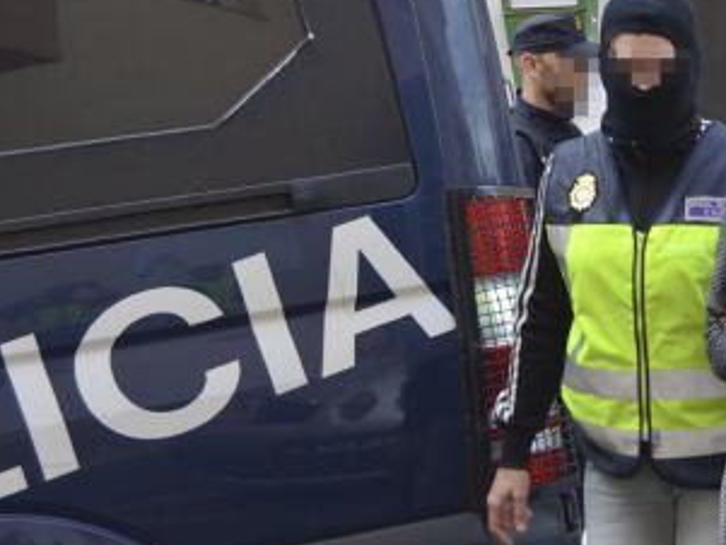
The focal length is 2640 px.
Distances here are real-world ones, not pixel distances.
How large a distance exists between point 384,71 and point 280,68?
0.63 ft

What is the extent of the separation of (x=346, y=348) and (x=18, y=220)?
0.62m

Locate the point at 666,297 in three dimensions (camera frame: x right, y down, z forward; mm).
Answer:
(547, 46, 4738)

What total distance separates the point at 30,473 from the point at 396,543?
691 millimetres

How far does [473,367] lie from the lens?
15.9ft

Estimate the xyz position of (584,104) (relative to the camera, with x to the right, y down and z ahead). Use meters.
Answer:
(0.63, -0.48, 7.52)

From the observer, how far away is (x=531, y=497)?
499 cm

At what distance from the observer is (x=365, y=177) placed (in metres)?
4.78

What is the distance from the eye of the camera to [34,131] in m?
4.68

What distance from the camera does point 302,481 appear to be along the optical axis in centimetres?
473

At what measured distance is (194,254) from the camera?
4.67 metres

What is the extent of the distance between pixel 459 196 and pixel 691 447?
623 millimetres

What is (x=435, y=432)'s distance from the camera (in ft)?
15.8

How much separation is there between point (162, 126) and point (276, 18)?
11.6 inches

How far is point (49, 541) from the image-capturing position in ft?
15.0

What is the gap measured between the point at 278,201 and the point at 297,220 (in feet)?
0.16

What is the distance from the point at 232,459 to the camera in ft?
15.3

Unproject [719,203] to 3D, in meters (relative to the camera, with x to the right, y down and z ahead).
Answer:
(0.64, -0.12, 4.75)
